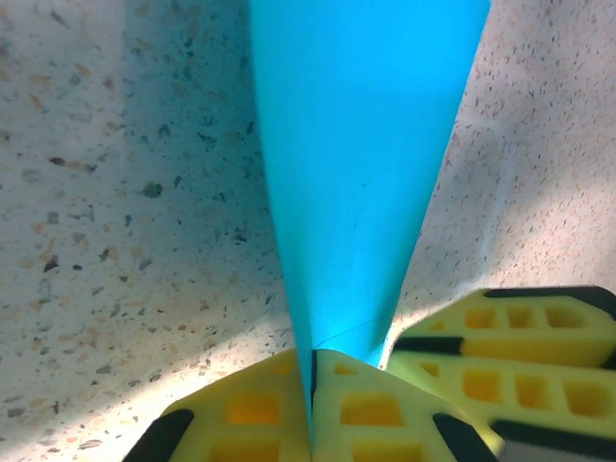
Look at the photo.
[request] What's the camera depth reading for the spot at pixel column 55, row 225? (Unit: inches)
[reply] roughly 2.7 in
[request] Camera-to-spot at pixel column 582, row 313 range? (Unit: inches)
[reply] roughly 4.5 in
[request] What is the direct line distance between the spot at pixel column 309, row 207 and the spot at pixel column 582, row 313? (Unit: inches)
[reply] roughly 3.6 in
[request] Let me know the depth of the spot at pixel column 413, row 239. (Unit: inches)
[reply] roughly 5.5 in
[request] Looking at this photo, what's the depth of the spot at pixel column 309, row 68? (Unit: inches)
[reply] roughly 3.5 in
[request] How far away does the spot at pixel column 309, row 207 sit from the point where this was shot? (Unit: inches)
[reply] roughly 4.0 in
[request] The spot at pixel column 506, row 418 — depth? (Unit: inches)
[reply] roughly 3.6 in
